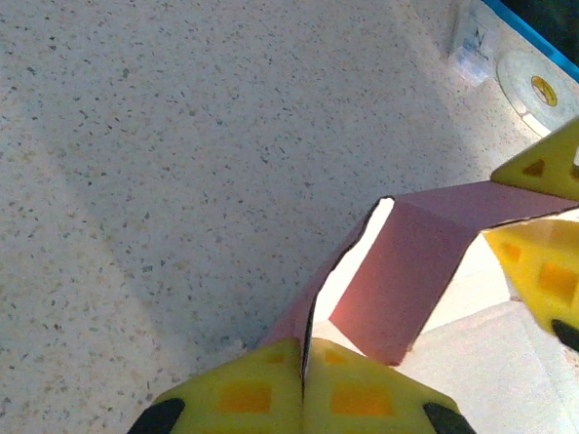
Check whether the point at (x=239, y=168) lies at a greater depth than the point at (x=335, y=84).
no
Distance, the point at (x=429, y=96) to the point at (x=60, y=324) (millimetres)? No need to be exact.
about 329 millimeters
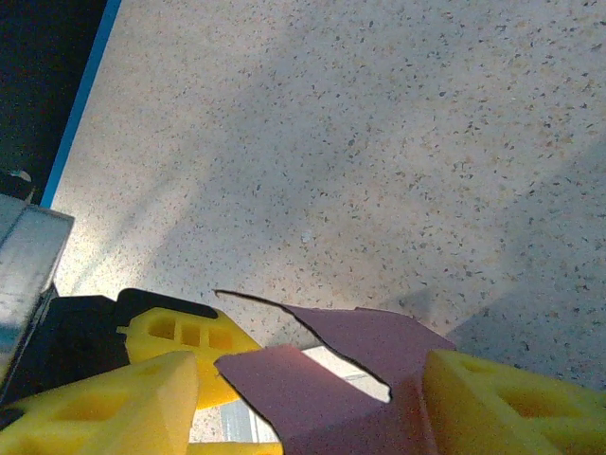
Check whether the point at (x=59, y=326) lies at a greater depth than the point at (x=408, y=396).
yes
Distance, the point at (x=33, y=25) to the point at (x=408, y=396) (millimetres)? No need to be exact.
about 676 millimeters
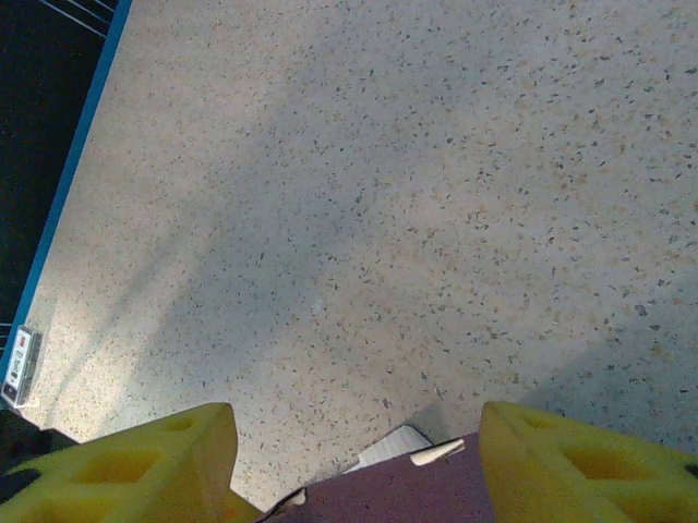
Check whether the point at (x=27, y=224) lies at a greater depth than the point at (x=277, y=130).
yes
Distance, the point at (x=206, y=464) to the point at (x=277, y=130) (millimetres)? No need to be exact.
about 276 millimeters
